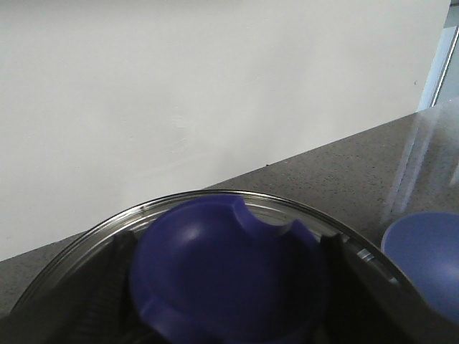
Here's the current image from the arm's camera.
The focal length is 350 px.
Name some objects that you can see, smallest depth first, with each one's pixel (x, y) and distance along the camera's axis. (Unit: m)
- blue bowl: [207, 270]; 0.117 m
- metal pan: [271, 209]; 0.195 m
- blue bowl: [424, 246]; 0.342 m

